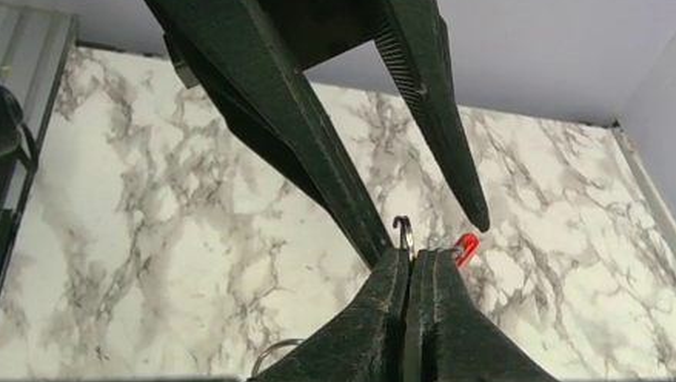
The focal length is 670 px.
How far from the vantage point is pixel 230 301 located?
0.598 metres

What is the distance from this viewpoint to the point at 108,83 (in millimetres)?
740

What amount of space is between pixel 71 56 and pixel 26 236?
9.47 inches

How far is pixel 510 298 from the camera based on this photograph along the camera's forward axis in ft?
2.203

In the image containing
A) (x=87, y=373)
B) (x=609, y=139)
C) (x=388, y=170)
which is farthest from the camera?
(x=609, y=139)

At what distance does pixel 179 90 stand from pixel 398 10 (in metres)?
0.639

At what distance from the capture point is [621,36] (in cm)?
85.9

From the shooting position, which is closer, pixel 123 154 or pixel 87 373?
pixel 87 373

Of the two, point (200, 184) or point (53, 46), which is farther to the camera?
point (53, 46)

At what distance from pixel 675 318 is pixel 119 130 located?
2.054 feet

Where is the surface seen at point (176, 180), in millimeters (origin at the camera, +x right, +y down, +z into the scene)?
(-151, -10, 673)

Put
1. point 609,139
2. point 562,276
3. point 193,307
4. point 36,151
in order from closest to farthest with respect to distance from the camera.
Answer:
point 193,307 < point 36,151 < point 562,276 < point 609,139

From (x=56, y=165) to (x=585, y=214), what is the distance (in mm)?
575

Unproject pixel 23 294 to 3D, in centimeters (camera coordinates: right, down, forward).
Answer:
(-23.9, 8.0, 56.2)

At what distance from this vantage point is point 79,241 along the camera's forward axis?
1.988ft

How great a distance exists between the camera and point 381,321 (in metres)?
0.099

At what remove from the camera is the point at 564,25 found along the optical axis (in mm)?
840

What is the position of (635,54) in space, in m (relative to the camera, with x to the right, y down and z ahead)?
(0.419, -0.193, 0.885)

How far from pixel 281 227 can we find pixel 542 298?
0.917 feet

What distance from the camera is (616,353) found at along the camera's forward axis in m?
0.652

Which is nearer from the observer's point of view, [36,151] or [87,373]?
[87,373]

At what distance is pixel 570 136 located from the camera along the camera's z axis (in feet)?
2.920

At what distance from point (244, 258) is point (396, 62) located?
0.486 metres
